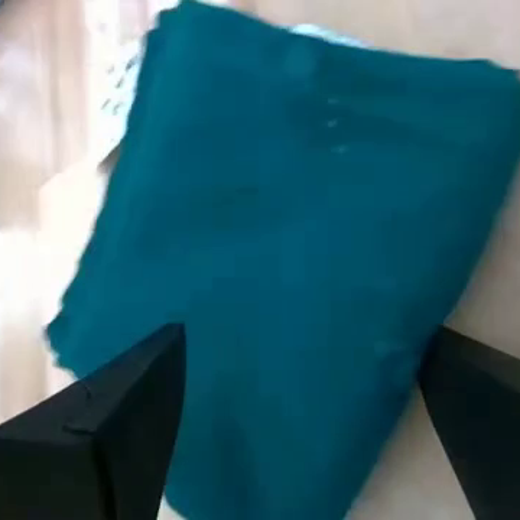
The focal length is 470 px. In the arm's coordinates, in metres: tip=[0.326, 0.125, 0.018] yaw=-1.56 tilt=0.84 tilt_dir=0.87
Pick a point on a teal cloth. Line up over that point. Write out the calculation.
Teal cloth: at (302, 233)
Where the gripper would land: (305, 342)
Offset right in the image ≈ 0.000 m
Offset up in the image ≈ 0.026 m
Image right, in the arm's axes = (cos(yaw), sin(yaw)) = (cos(-1.56), sin(-1.56)) = (0.011, -1.000)
Image up, in the arm's axes = (-sin(yaw), cos(yaw)) = (1.000, 0.011)
Move = offset right * image right + offset up * image up = 0.000 * (0.011, -1.000) + 0.026 * (1.000, 0.011) = (0.026, 0.000) m
Goal = tip + move = (0.326, 0.125) + (0.026, 0.000) = (0.352, 0.125) m
Length of the move = sqrt(0.026^2 + 0.000^2) = 0.026 m
Already lined up (within 0.02 m)? 0.026 >= 0.02, so no
